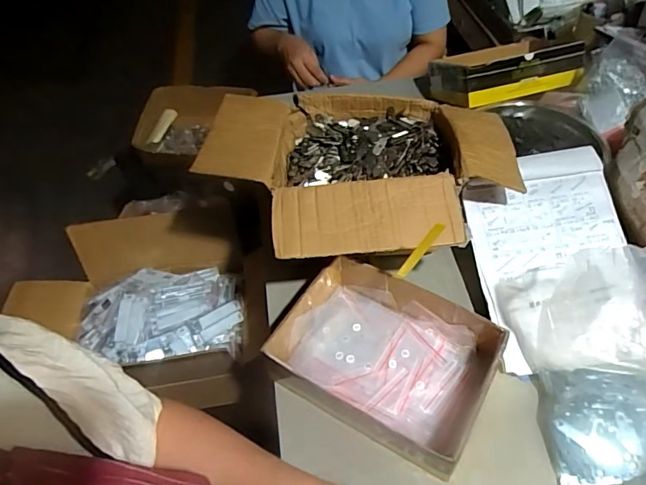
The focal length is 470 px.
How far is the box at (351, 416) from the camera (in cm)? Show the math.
Endpoints: (289, 307), (479, 413)
Actual size ≈ 27.2 cm
Apparent size = √((479 - 289)² + (413 - 307)²) = 218 px
Depth = focal length · actual size / apparent size = 470 · 27.2 / 218 = 58.6 cm
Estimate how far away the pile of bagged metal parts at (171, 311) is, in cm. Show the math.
Endpoints: (79, 324), (243, 307)
Actual size ≈ 29.5 cm
Apparent size = √((243 - 79)² + (324 - 307)²) = 165 px
Depth = focal length · actual size / apparent size = 470 · 29.5 / 165 = 84.0 cm
